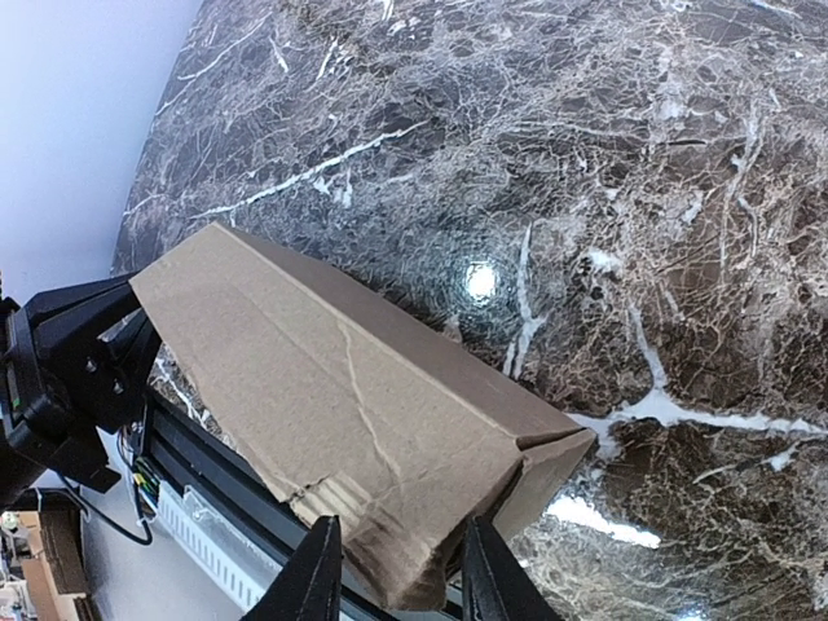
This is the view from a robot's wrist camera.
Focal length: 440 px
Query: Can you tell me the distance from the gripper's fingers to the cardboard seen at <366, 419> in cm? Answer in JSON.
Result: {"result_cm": 3.2}
